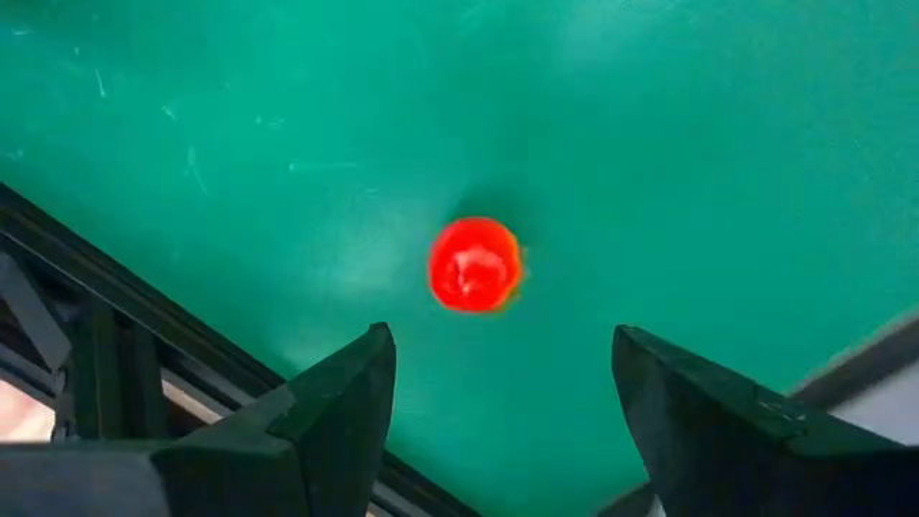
> How wide is the red ball located at 474,264 from the gripper's point of view? (in m) A rough figure will do.
about 0.03 m
> Please report the distance between the lens and the red ball located at 474,264. (in m) A rough figure will do.
about 0.15 m
